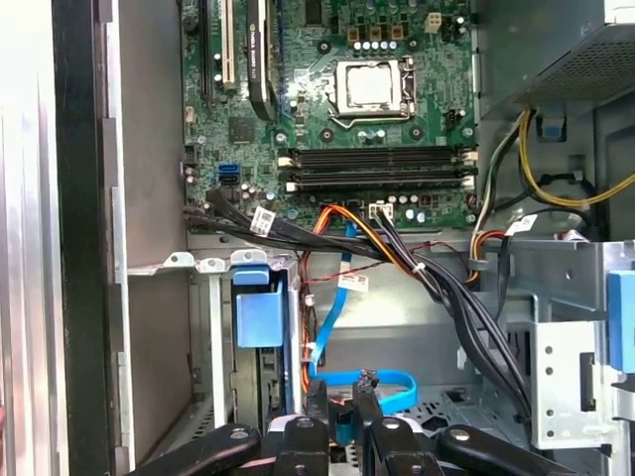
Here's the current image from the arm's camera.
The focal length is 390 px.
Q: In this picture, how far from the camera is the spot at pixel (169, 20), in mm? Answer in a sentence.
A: The camera sees the spot at pixel (169, 20) at a depth of 308 millimeters.
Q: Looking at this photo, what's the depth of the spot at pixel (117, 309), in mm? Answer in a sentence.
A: The estimated depth of the spot at pixel (117, 309) from the camera is 180 millimeters.
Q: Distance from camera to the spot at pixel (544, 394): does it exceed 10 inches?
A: no
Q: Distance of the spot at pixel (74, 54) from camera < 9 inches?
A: yes
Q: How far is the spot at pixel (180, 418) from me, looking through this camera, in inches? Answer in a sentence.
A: The spot at pixel (180, 418) sits 11.5 inches from the camera.
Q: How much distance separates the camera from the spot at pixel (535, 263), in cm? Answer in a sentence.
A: The range from the camera to the spot at pixel (535, 263) is 24.3 centimeters.
